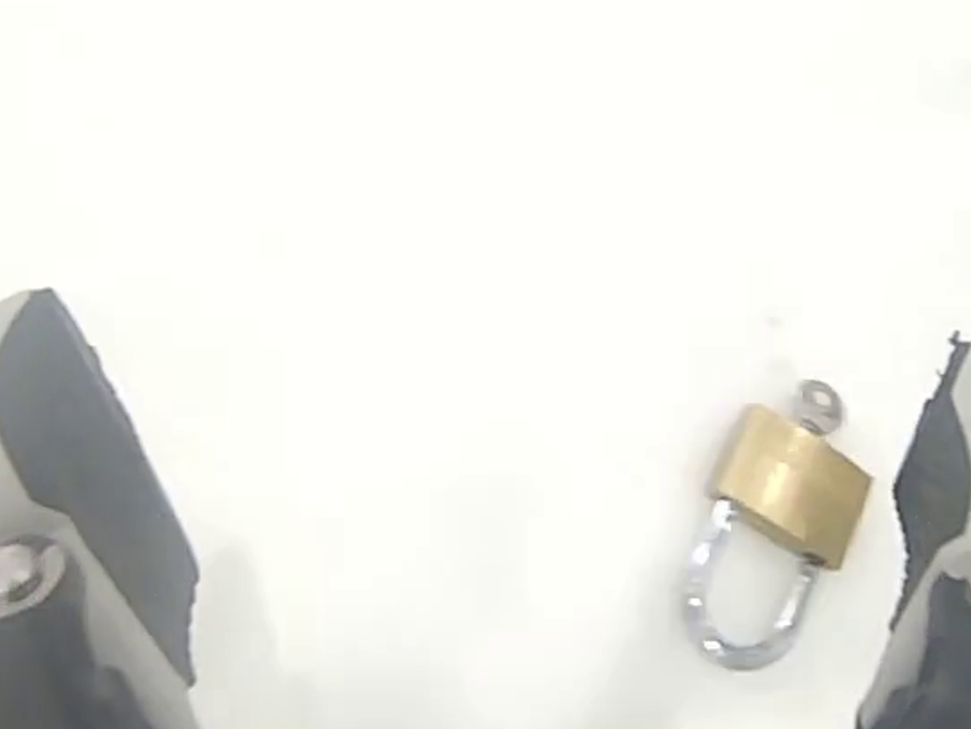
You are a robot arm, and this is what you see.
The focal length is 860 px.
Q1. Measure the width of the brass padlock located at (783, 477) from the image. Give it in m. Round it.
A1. around 0.04 m

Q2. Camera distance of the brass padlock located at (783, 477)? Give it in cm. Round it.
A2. around 26 cm

